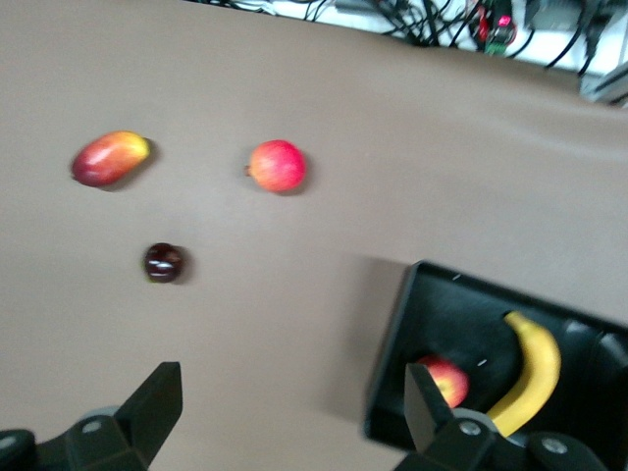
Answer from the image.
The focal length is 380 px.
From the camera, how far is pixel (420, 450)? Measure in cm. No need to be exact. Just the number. 10
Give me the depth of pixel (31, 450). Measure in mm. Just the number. 98
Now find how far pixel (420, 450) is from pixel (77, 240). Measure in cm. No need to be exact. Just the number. 67
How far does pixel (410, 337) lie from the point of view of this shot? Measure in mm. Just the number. 579
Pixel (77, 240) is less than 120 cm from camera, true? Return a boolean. true
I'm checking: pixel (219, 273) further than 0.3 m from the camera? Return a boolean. true
